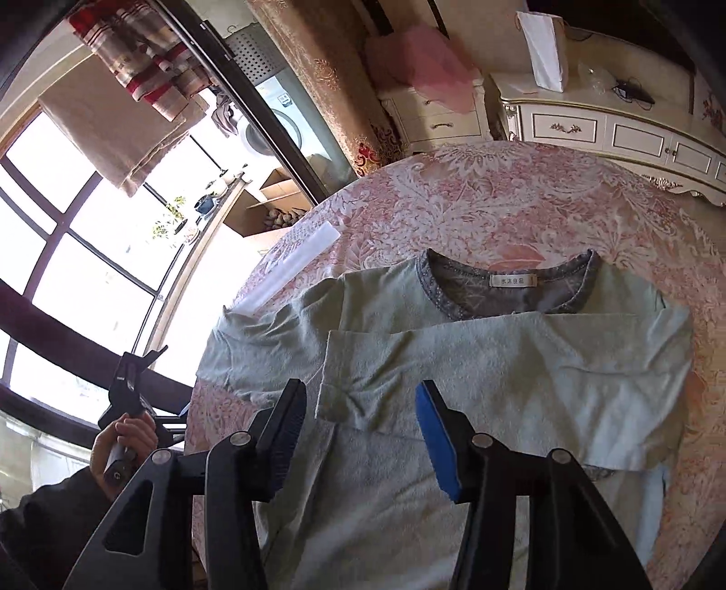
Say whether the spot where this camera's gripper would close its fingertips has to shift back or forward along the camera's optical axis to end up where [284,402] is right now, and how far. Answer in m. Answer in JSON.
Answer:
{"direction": "back", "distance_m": 0.030}

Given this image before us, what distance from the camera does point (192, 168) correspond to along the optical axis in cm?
203.0

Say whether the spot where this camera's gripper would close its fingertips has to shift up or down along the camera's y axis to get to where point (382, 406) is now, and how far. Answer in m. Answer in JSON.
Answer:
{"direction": "down", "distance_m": 0.036}

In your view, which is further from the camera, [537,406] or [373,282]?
[373,282]

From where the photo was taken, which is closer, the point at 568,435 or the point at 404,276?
the point at 568,435

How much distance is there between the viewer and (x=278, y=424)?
8.8 centimetres

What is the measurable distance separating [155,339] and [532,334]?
2.35m

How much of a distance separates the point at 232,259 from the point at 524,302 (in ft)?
6.33

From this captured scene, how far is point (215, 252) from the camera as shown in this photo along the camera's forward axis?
197.8 cm

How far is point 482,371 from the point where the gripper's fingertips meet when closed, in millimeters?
102

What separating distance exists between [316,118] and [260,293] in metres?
1.38

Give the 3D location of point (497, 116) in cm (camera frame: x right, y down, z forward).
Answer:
(71.1, -100.7, 103.3)

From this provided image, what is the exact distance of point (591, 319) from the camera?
15.9cm

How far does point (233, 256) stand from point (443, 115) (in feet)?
5.24

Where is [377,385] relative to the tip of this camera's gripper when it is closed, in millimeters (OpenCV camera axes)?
(14, 22, 92)

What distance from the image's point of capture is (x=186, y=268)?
1981 millimetres

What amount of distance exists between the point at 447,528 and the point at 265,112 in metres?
1.12

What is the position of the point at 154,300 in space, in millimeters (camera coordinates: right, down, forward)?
(-1731, -114, 1919)

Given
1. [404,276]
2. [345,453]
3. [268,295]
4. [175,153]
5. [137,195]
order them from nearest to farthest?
[345,453] < [404,276] < [268,295] < [137,195] < [175,153]

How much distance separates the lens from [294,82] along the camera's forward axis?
3.409 feet

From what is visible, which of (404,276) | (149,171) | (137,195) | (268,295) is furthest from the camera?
(137,195)

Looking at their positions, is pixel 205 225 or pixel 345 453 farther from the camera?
pixel 205 225

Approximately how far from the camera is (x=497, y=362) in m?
0.18

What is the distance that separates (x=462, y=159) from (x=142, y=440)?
55.2 centimetres

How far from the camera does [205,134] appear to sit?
1.95 metres

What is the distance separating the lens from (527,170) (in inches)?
10.32

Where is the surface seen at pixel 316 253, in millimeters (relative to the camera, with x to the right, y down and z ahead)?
(-50, -73, 329)
